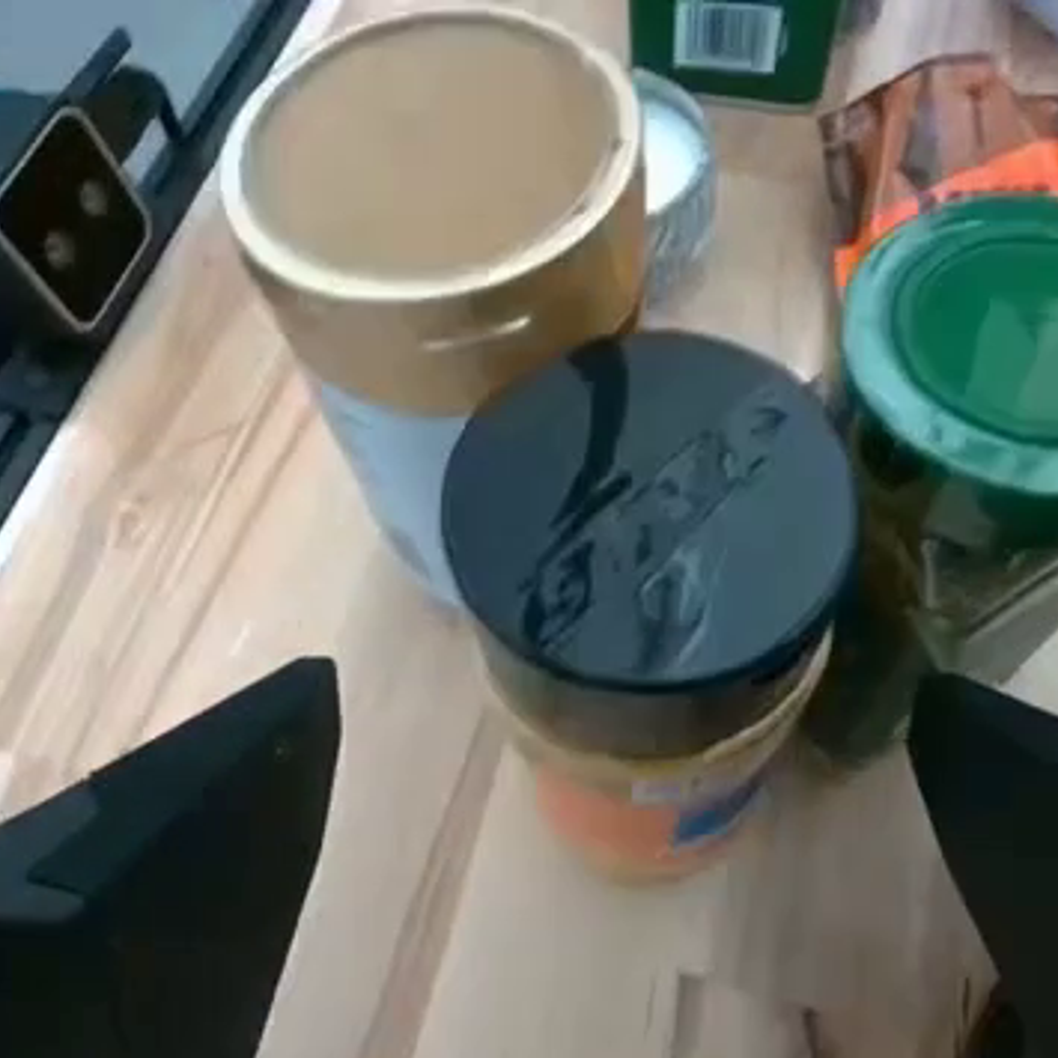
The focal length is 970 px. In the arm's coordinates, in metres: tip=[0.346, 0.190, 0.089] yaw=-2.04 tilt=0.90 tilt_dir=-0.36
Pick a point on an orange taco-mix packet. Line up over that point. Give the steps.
Orange taco-mix packet: pixel (943, 138)
Where the gripper would land: (634, 703)
Offset right in the image ≈ 0.084 m
Offset up in the image ≈ 0.176 m
Image right, in the arm's axes = (cos(yaw), sin(yaw)) = (cos(-2.04), sin(-2.04)) = (-0.452, -0.892)
Image up, in the arm's axes = (-sin(yaw), cos(yaw)) = (0.892, -0.452)
Move = offset right * image right + offset up * image up = 0.084 * (-0.452, -0.892) + 0.176 * (0.892, -0.452) = (0.119, -0.154) m
Target = tip + move = (0.346, 0.190) + (0.119, -0.154) = (0.465, 0.036) m
Length of the move = sqrt(0.119^2 + (-0.154)^2) = 0.195 m
Lined up to begin with (within 0.02 m)? 0.195 >= 0.02, so no
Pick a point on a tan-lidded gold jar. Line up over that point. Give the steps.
Tan-lidded gold jar: pixel (433, 150)
Where the gripper would land: (634, 703)
Offset right in the image ≈ -0.025 m
Offset up in the image ≈ 0.079 m
Image right, in the arm's axes = (cos(yaw), sin(yaw)) = (cos(-2.04), sin(-2.04)) = (-0.452, -0.892)
Image up, in the arm's axes = (-sin(yaw), cos(yaw)) = (0.892, -0.452)
Move = offset right * image right + offset up * image up = -0.025 * (-0.452, -0.892) + 0.079 * (0.892, -0.452) = (0.082, -0.013) m
Target = tip + move = (0.346, 0.190) + (0.082, -0.013) = (0.428, 0.177) m
Length of the move = sqrt(0.082^2 + (-0.013)^2) = 0.083 m
Lined up to begin with (within 0.02 m)? 0.083 >= 0.02, so no
